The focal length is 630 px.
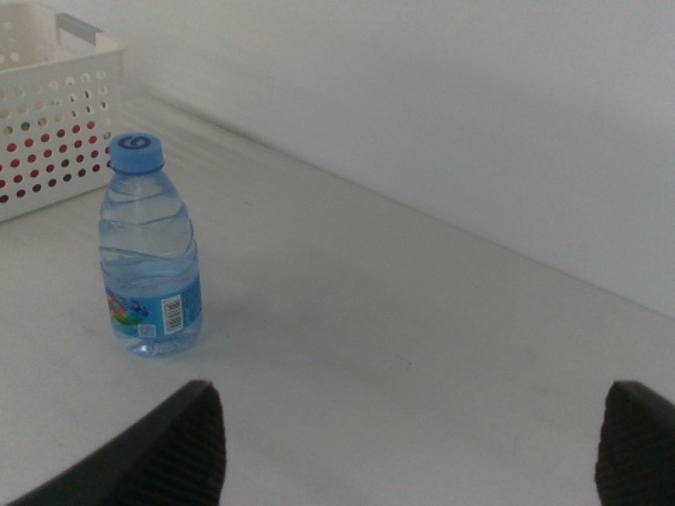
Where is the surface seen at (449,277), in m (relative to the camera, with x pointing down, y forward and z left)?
(0.024, 0.606, -0.108)

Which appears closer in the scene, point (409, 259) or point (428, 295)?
point (428, 295)

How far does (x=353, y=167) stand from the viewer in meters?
0.726

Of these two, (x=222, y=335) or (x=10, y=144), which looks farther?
(x=10, y=144)

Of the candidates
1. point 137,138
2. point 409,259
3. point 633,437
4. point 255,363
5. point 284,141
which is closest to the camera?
point 633,437

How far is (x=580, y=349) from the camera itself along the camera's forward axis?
53.7 centimetres

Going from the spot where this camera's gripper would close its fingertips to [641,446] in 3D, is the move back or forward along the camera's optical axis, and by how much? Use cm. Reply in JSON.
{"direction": "back", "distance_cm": 2.0}

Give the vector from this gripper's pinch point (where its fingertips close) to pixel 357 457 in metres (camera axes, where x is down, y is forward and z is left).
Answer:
(0.104, 0.306, 0.000)

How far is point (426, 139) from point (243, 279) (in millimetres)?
238

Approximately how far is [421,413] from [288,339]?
123 mm

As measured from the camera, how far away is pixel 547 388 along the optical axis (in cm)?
49.4

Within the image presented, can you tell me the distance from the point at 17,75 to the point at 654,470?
0.572 metres

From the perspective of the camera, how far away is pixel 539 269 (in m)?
0.635

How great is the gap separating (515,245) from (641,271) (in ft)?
0.406

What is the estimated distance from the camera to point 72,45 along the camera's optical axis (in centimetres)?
69.2

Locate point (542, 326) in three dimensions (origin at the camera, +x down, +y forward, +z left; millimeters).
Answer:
(66, 557, -182)

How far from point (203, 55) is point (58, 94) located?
246 millimetres

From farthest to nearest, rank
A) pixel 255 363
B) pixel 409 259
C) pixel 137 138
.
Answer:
pixel 409 259 > pixel 255 363 > pixel 137 138

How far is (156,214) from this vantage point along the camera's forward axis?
0.423 metres

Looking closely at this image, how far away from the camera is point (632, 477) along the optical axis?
102mm

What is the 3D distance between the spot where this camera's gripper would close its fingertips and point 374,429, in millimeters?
340

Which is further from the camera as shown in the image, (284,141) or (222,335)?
(284,141)

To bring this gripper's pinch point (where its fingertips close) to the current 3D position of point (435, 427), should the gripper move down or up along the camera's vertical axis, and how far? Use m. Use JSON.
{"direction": "down", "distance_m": 0.093}

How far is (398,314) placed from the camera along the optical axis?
1.815 ft

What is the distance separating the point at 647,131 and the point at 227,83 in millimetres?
486

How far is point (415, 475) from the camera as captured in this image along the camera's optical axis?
0.416 metres

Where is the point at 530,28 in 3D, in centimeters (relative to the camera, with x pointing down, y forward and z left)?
(-19.3, 54.0, -16.6)
